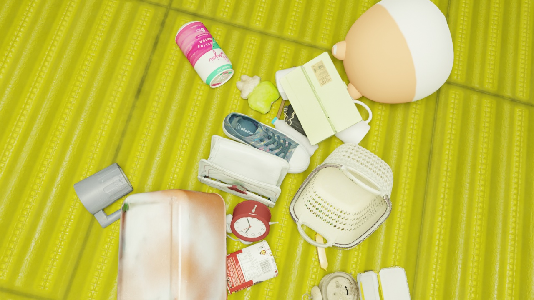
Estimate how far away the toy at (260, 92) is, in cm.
101.4
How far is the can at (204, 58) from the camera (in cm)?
100.0
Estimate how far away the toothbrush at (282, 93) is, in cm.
103.6
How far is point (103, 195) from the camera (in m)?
0.856
